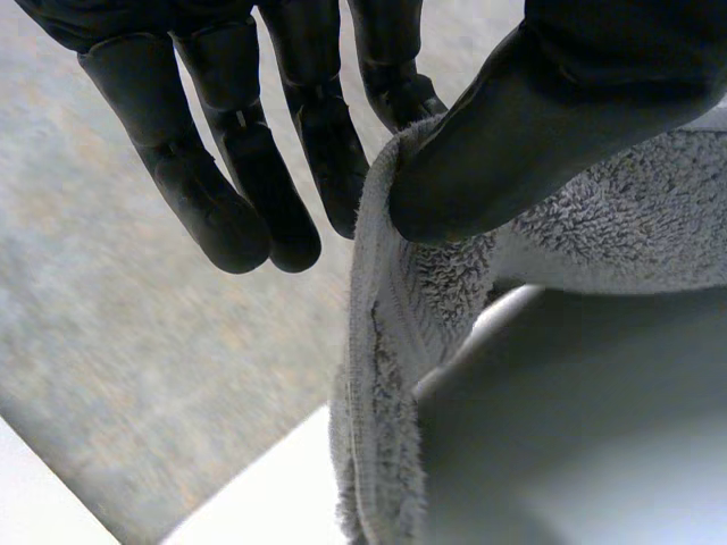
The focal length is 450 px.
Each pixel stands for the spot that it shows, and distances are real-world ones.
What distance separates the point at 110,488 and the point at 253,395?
0.672 feet

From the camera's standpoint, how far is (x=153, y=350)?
0.561 m

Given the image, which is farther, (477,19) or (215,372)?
(477,19)

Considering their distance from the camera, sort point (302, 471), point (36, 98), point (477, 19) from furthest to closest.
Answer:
point (477, 19), point (36, 98), point (302, 471)

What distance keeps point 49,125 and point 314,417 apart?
489 mm

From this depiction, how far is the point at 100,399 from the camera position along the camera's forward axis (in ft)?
1.798

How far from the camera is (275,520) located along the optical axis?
411mm

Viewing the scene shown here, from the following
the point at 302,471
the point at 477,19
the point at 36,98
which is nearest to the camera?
the point at 302,471

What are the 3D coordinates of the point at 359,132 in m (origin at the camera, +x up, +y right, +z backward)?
(0.201, -0.007, -0.621)

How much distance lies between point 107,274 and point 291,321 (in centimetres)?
23.5

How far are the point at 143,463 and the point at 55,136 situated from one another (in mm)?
418

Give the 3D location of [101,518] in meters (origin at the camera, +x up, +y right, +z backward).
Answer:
(-0.301, -0.326, -0.548)

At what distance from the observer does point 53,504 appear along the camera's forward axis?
0.492 metres

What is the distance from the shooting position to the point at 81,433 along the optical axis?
543mm

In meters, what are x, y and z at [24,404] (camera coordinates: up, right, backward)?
(-0.154, -0.408, -0.529)

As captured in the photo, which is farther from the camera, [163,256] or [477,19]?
[477,19]

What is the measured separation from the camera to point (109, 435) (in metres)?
0.550

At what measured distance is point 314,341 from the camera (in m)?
0.607

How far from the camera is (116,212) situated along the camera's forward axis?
550 mm

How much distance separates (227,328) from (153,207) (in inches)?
7.08

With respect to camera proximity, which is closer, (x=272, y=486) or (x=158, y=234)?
(x=272, y=486)

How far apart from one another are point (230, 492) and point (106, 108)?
503 mm

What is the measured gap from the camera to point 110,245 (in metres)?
0.549
